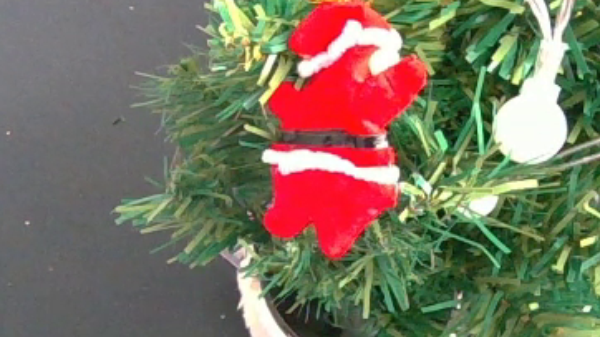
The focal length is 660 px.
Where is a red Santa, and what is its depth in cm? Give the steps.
Position in the image: (332, 160)
Opposite edges: (315, 226), (367, 5)
Apparent size = √((367 - 315)² + (226 - 5)²) = 227 px
Actual size ≈ 5.0 cm
Depth = focal length × actual size / apparent size = 660 × 5.0 / 227 = 14.5 cm
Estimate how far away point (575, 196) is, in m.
0.172
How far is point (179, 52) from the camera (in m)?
0.496
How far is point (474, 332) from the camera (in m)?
0.191
